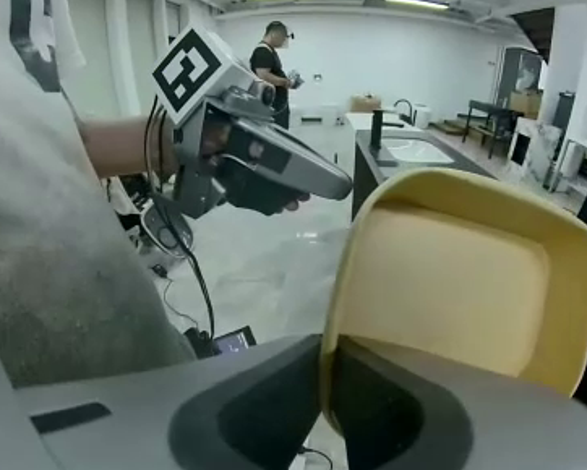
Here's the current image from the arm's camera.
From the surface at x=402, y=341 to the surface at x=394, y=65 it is 5.26 m.
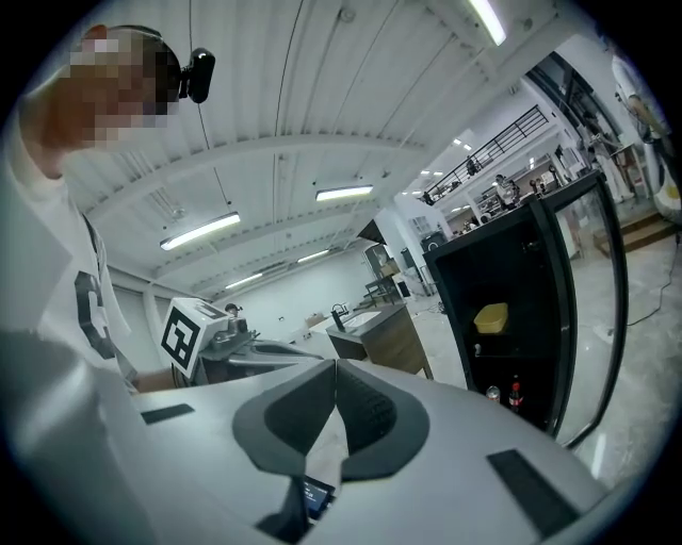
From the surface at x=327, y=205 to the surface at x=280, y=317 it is 3.61 m.
